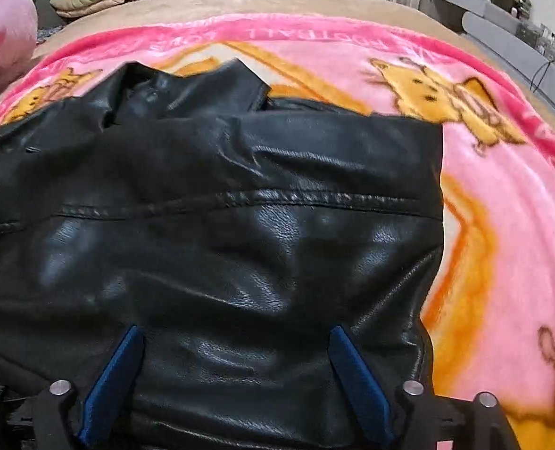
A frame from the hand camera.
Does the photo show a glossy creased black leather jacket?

Yes.

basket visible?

No.

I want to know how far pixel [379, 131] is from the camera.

That's 0.145 m.

